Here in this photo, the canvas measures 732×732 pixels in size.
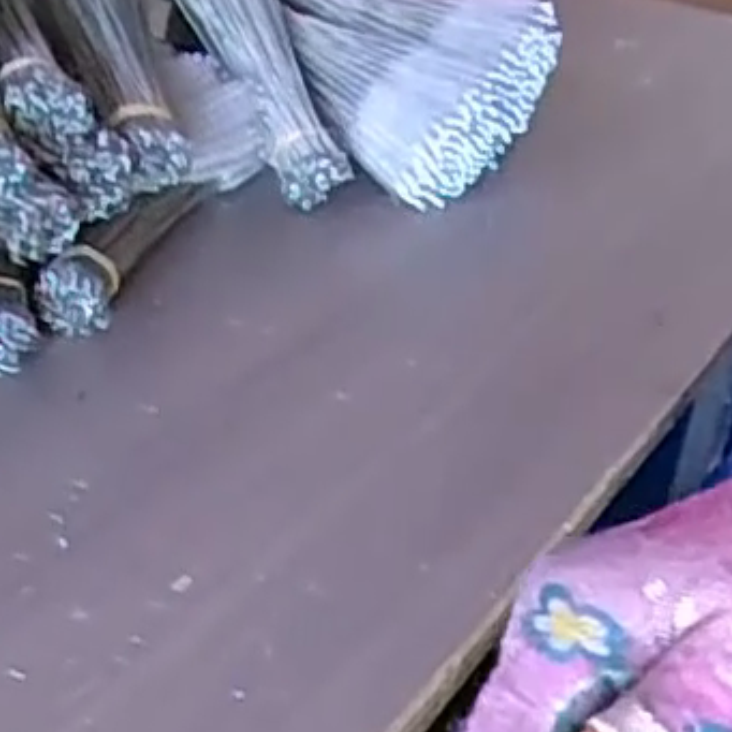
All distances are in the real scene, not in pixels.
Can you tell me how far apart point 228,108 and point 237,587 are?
0.331 metres

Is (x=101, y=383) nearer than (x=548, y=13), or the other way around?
(x=101, y=383)

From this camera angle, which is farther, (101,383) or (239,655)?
(101,383)

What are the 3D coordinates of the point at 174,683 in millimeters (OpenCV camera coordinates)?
(-64, 106, 429)

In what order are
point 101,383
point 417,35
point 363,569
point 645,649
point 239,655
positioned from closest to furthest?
point 645,649, point 239,655, point 363,569, point 101,383, point 417,35

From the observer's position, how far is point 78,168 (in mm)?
607

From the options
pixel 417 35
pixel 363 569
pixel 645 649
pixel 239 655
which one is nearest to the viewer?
pixel 645 649

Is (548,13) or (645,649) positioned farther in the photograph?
(548,13)

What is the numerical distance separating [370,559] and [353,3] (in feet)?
1.485

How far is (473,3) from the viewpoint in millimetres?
809

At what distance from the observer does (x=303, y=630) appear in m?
0.459

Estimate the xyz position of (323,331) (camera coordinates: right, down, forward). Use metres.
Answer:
(-0.021, -0.016, 0.635)

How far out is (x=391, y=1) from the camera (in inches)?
32.78

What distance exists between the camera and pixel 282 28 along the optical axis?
79.3cm

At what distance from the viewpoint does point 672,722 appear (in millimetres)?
239

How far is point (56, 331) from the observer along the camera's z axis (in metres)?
0.614

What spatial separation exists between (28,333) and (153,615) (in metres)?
0.176

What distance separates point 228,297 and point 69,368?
3.83 inches

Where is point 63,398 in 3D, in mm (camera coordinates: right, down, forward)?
(-133, 14, 570)

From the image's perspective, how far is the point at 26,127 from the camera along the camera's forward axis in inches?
23.07

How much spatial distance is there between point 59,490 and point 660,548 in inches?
12.16

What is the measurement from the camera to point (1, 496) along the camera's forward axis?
50.5cm

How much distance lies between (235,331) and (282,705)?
0.244m
